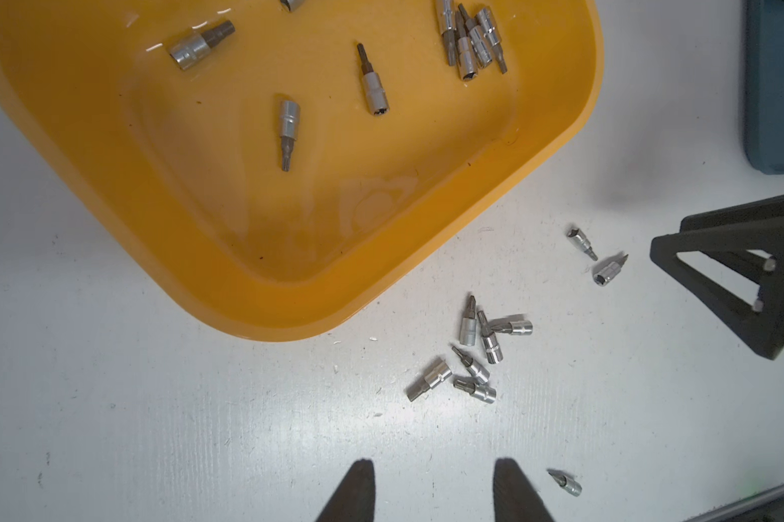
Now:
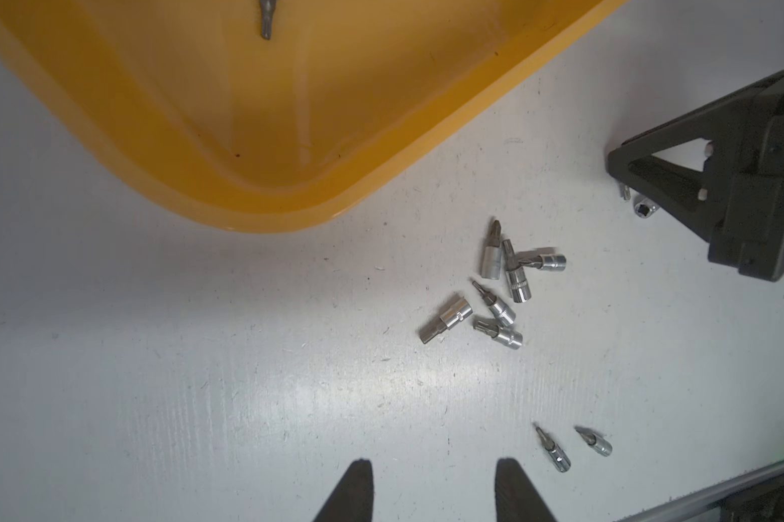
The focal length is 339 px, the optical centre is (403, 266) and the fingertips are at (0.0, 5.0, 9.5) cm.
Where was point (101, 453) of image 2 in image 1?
[142, 502]
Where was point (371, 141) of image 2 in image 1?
[366, 240]
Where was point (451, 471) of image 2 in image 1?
[436, 511]
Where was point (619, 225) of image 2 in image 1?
[581, 292]
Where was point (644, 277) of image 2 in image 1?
[605, 335]
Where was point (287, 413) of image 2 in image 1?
[294, 464]
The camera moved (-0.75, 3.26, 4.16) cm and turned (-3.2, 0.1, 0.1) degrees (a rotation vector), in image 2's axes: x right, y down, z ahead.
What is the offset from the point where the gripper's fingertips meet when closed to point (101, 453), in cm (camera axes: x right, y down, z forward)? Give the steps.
Same point in image 1: (142, 502)
Lens distortion: small
With the camera's turn undone = (142, 502) rotated by (3.2, -0.1, -0.1) degrees = (151, 476)
Parallax in x = 151 - 101 = 50 px
Pixels from centre = 151 - 403 = -252 px
Depth = (focal length * move right - pixels from centre * move ahead) / parallax = (339 * (-0.75) - (-252) * 4.16) / 50 = (-254.25 - (-1048.32)) / 50 = 794.07 / 50 = 15.9 cm
Right of the camera ~ -14.3 cm
Down from the camera ~ 8.3 cm
Offset = (right, down, depth) - fingertips = (-14.3, 8.3, 15.9) - (0.0, 5.0, 9.5) = (-14.3, 3.3, 6.4) cm
Between the fingers? no
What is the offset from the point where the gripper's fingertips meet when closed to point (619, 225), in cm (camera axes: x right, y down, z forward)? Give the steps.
Same point in image 1: (581, 292)
Lens distortion: small, but non-square pixels can throw off triangulation
Estimated depth ~ 24.9 cm
Right of the camera = (x - centre x) * depth / focal length = (619 - 403) * 24.9 / 339 = 15.9 cm
Down from the camera = (y - centre y) * depth / focal length = (225 - 266) * 24.9 / 339 = -3.0 cm
Offset = (right, down, depth) - fingertips = (15.9, -3.0, 24.9) - (0.0, 5.0, 9.5) = (15.9, -8.0, 15.4) cm
Between the fingers? no
